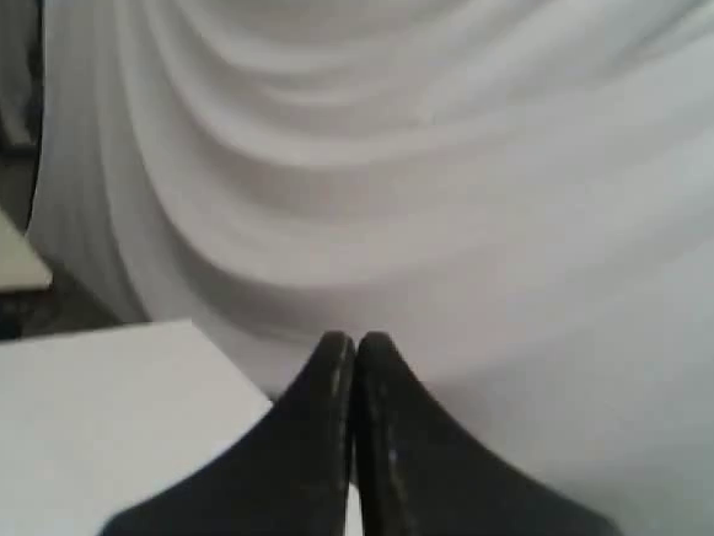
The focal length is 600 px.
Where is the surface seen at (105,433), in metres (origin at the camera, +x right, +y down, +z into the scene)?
(-0.259, 0.169, 0.633)

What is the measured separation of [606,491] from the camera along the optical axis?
28.96 inches

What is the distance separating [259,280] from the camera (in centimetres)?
86.5

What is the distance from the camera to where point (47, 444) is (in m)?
0.60

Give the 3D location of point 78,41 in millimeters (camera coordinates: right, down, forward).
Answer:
(-513, -417, 1098)

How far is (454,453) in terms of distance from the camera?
0.07 meters

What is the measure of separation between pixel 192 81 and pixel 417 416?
36.09 inches

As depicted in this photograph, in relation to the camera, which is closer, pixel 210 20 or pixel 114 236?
pixel 210 20

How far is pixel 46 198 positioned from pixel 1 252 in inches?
21.41

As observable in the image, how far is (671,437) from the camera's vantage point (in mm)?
690

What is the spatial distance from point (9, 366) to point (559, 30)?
0.70m

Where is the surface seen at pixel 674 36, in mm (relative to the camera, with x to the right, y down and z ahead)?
(317, -232, 607)

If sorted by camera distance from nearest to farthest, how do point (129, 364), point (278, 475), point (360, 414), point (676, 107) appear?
1. point (278, 475)
2. point (360, 414)
3. point (676, 107)
4. point (129, 364)

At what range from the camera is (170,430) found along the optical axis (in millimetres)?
659

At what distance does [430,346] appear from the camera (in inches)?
30.90

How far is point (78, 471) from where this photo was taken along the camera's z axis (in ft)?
1.92

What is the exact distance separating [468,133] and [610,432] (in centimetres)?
38.2

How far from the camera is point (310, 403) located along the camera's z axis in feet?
0.29

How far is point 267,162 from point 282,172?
27mm

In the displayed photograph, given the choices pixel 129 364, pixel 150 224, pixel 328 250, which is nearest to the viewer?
pixel 129 364

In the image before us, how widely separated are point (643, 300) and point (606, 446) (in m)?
0.18

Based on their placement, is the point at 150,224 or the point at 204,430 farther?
the point at 150,224

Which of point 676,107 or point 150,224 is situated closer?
point 676,107
